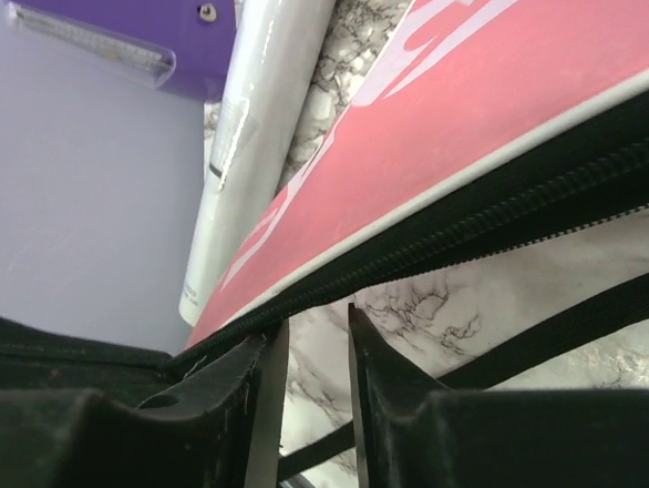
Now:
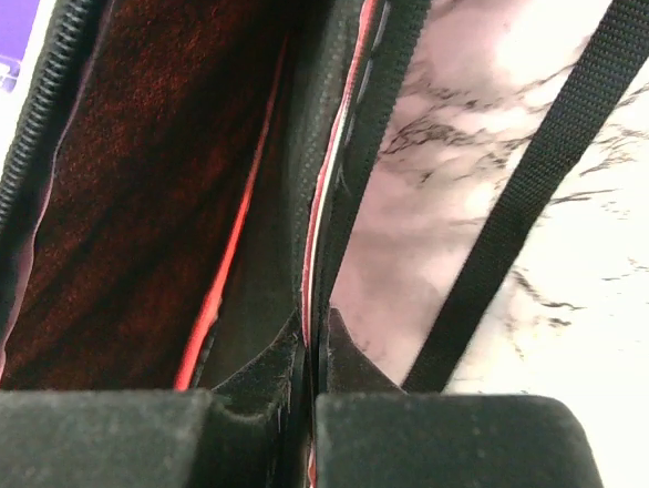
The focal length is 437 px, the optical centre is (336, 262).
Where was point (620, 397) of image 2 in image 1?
out of view
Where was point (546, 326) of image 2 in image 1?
out of view
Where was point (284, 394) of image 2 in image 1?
on the gripper
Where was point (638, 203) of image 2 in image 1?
out of view
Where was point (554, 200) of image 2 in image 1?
out of view
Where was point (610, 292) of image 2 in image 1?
out of view
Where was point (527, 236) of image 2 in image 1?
out of view
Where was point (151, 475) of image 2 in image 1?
on the gripper
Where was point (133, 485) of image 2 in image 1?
on the gripper
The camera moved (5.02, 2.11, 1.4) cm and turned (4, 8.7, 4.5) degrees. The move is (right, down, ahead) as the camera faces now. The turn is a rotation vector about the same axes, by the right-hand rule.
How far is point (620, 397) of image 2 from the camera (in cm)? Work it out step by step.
Same point in image 1: out of view, so can't triangulate
Depth ≈ 15.7 cm
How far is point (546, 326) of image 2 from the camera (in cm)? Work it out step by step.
Same point in image 1: out of view, so can't triangulate
Depth ≈ 17.3 cm
